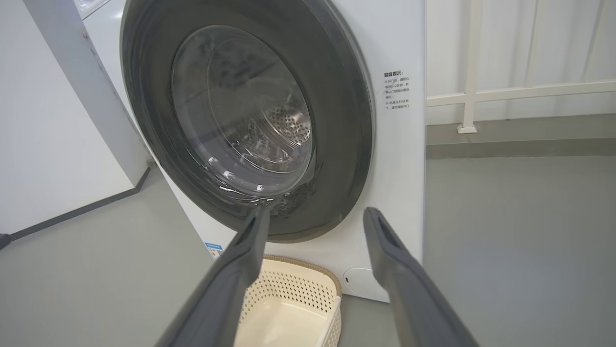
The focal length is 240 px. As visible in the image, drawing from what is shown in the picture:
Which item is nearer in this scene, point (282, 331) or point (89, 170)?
point (282, 331)

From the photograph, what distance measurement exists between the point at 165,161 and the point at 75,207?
4.952 ft

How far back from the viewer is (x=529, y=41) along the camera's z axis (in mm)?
851

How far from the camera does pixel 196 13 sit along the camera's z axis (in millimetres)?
331

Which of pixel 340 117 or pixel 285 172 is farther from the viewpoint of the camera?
pixel 285 172

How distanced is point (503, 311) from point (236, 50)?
707 millimetres

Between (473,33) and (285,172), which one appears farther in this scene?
(473,33)

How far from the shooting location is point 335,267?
522mm

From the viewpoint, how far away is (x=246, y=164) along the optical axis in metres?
0.523

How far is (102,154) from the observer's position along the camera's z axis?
4.603 feet

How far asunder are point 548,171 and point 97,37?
135.3cm

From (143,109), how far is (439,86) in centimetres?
107.7

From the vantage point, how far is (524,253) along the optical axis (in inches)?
22.57

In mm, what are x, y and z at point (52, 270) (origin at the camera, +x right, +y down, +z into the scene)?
(-1104, 417, 977)

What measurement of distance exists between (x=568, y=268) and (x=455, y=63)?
31.47 inches

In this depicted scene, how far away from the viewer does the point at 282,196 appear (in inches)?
18.06

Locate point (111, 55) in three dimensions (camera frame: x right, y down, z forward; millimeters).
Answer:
(-382, -230, 450)

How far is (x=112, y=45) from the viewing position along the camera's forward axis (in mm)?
438

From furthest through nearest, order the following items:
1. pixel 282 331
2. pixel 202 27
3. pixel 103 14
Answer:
pixel 282 331 → pixel 103 14 → pixel 202 27

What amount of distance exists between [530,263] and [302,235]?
55.8 cm

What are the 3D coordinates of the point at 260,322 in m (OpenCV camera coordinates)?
(-0.117, 0.364, 0.578)

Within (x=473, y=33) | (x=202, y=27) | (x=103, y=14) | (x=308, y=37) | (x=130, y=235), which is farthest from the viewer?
(x=130, y=235)

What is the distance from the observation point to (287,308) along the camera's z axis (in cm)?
59.2
